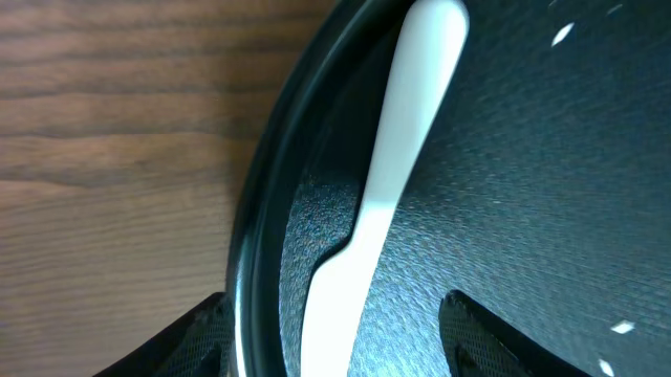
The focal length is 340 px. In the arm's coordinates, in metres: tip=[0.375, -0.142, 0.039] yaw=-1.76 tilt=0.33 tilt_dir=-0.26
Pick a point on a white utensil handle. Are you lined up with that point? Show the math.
White utensil handle: at (432, 38)
Going straight down, the gripper lands at: (333, 263)
Gap right in the image ≈ 0.033 m
Gap up in the image ≈ 0.082 m
Image right, in the arm's axes = (cos(yaw), sin(yaw)) = (cos(-1.76), sin(-1.76)) = (-0.188, -0.982)
Image up, in the arm's axes = (-sin(yaw), cos(yaw)) = (0.982, -0.188)
Move = gap right * image right + gap up * image up = 0.033 * (-0.188, -0.982) + 0.082 * (0.982, -0.188) = (0.074, -0.048) m
Goal = tip + move = (0.375, -0.142) + (0.074, -0.048) = (0.449, -0.190) m
Distance to move = sqrt(0.074^2 + (-0.048)^2) = 0.088 m
Lined up (within 0.02 m)? 0.088 >= 0.02, so no
